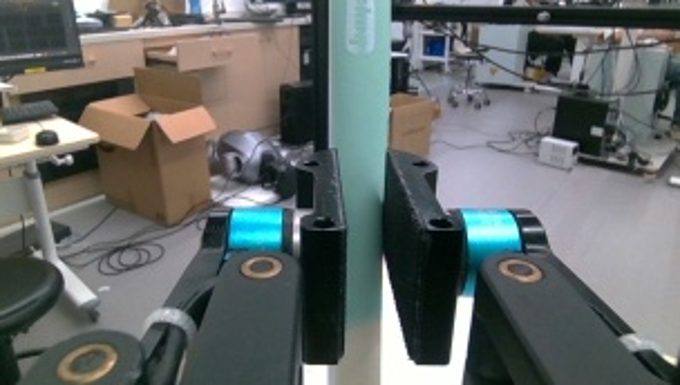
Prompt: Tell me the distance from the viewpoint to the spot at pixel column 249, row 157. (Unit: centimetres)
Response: 254 cm

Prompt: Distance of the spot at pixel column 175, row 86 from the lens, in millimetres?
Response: 2344 mm

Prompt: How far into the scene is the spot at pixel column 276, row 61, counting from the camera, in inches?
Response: 125 in

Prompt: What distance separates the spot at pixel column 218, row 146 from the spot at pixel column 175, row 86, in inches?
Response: 16 in

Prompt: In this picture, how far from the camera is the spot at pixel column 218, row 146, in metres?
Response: 2.62 m

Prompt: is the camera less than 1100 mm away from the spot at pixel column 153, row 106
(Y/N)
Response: N

